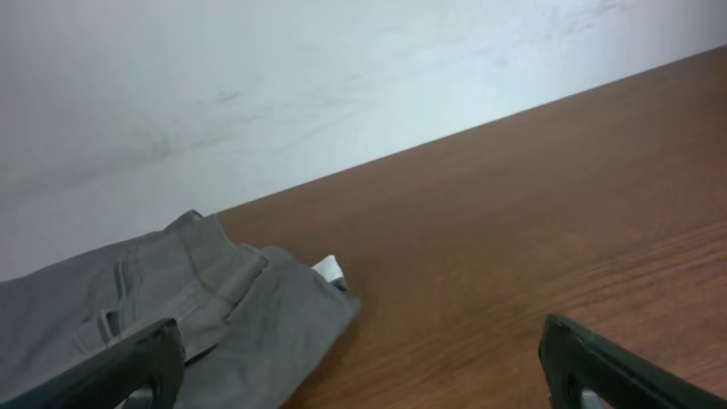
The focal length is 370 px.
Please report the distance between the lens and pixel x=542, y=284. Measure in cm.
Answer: 32.0 cm
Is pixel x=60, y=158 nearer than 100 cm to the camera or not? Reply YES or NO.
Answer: YES
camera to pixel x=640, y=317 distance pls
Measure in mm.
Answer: 271 mm
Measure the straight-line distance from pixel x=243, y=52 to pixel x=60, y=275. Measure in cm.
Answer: 36.7 cm
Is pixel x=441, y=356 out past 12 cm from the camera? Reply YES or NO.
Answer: YES
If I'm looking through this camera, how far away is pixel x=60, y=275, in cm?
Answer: 30.8 cm
